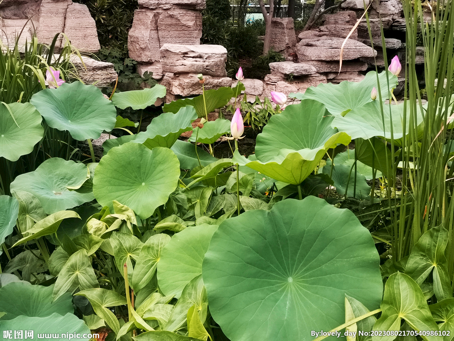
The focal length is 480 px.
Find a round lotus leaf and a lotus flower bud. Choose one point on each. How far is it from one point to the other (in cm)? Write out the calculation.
Round lotus leaf: at (76, 110), depth: about 240.6 cm
Lotus flower bud: at (237, 125), depth: about 179.1 cm
Difference across the image: about 79.8 cm
Depth difference = 240.6 - 179.1 = 61.5 cm
Straight-line distance = sqrt(difference across the image^2 + depth difference^2) = sqrt(79.8^2 + 61.5^2) = 100.7 cm
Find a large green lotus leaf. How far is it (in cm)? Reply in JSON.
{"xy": [349, 93], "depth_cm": 220.2}
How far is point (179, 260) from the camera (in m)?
1.678
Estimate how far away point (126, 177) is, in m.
2.010
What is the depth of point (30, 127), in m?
2.156
